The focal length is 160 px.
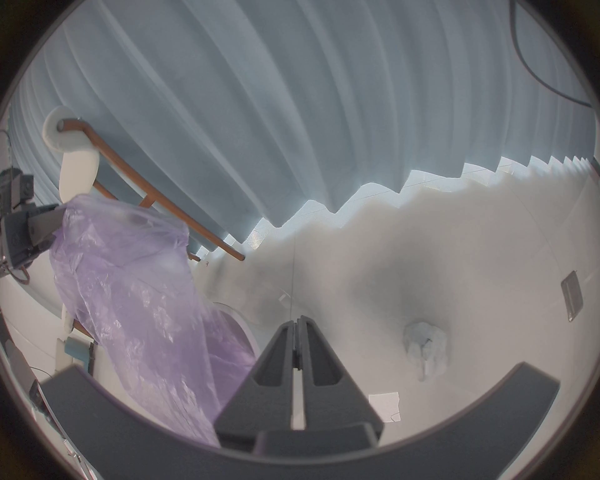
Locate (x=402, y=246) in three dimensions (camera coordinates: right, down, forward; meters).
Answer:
(0.266, 0.013, 0.374)

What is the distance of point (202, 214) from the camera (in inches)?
20.38

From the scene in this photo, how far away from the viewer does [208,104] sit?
0.270 metres

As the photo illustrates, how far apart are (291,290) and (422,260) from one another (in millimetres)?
353

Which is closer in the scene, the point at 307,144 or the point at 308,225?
the point at 307,144

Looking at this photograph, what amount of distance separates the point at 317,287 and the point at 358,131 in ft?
1.417

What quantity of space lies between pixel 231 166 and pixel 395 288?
49.9 centimetres

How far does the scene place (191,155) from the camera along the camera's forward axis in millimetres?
397

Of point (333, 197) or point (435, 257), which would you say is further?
point (333, 197)

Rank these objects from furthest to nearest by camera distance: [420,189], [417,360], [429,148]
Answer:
[420,189] > [429,148] > [417,360]

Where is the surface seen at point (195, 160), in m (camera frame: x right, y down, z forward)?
(-0.315, -0.248, 0.410)

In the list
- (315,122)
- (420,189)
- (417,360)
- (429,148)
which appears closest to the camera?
(417,360)

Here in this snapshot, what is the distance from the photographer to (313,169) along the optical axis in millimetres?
385

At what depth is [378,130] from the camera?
329 millimetres

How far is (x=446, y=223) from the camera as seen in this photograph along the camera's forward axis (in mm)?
342

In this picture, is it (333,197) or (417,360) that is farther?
(333,197)

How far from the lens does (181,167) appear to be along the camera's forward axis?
0.390 metres

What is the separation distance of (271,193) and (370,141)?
0.323 m

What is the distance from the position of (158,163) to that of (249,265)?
0.447m

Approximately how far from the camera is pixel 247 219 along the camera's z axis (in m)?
0.609

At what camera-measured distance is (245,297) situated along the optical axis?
0.508m

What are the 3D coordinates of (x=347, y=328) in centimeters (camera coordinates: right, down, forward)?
(11.0, 19.5, 32.9)

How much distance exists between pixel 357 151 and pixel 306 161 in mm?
165
